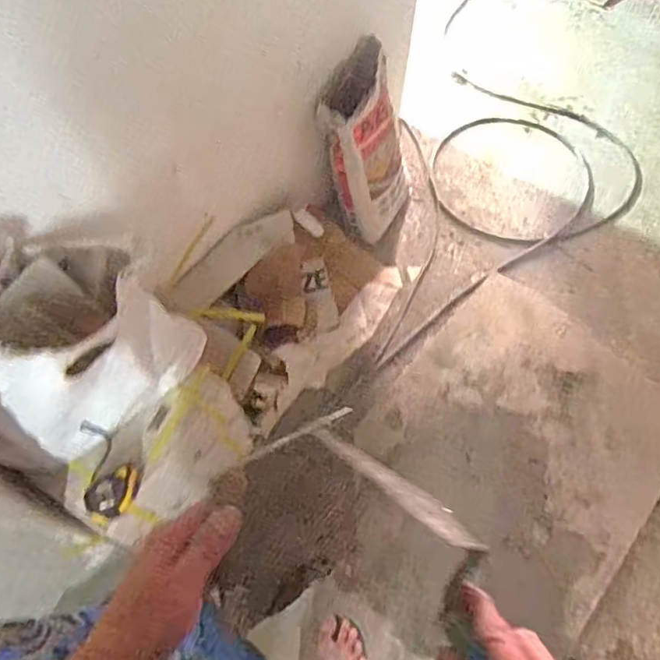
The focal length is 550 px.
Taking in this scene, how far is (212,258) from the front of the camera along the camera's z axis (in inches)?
53.01

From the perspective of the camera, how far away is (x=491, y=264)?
1696 mm

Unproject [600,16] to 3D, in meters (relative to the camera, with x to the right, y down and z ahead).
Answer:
(1.198, -1.387, 2.290)

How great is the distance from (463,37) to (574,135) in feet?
2.152

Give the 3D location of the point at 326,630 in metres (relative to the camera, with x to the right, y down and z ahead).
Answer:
(-0.005, 0.655, 1.271)

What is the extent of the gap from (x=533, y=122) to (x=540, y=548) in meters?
1.449

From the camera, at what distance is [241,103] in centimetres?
121.9

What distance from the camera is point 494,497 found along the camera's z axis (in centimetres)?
142.3

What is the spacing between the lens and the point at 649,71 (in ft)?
6.894

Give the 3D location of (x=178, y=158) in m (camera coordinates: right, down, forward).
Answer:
(-0.303, -0.345, 1.090)

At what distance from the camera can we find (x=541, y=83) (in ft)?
6.897

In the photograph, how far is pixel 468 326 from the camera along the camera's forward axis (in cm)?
159.5

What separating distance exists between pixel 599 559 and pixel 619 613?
12.4cm

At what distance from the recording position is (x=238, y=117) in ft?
4.022

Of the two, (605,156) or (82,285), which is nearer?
(82,285)

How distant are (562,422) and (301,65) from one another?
1145mm

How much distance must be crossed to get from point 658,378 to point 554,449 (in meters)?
0.365

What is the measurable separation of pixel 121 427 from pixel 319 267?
2.292 feet

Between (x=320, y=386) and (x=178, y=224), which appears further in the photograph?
(x=320, y=386)

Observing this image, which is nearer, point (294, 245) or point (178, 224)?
point (178, 224)

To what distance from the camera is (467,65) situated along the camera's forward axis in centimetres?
214.0

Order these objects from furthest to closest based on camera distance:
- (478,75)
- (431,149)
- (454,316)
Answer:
(478,75), (431,149), (454,316)

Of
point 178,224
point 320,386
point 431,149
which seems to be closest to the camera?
point 178,224
